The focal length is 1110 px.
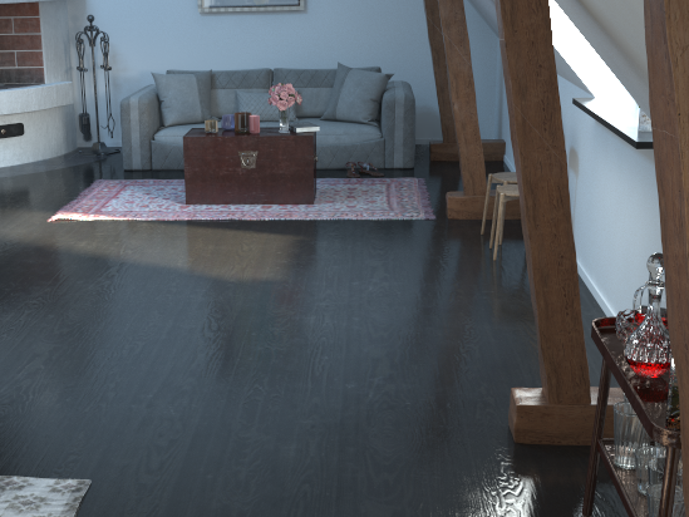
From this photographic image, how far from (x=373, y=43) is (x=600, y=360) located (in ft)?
19.6

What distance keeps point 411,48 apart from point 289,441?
268 inches

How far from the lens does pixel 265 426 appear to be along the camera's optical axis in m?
4.10

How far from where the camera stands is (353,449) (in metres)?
3.91

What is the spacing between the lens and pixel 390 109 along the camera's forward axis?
9.10 meters

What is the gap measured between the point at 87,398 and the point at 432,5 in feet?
19.1

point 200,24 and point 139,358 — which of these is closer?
point 139,358

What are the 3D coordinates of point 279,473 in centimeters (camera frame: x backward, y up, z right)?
(-371, -72, -22)

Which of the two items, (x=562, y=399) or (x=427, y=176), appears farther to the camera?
(x=427, y=176)

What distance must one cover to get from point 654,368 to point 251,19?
8.15 meters

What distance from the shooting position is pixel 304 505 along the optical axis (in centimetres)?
350

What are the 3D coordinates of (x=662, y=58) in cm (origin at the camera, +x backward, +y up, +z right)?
(-162, 28, 44)

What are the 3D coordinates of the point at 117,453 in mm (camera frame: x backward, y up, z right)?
(-3856, -689, -801)

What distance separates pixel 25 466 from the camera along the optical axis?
3.75 meters

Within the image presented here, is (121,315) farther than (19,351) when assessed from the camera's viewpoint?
Yes

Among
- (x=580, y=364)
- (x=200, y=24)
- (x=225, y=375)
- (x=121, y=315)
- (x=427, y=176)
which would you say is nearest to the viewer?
(x=580, y=364)

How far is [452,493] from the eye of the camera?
11.8 feet

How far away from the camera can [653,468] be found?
2648 mm

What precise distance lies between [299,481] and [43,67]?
7.08 meters

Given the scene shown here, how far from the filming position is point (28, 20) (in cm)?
968

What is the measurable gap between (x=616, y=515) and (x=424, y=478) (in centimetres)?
61

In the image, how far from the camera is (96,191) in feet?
27.6

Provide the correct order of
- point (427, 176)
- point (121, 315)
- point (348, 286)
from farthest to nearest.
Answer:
1. point (427, 176)
2. point (348, 286)
3. point (121, 315)
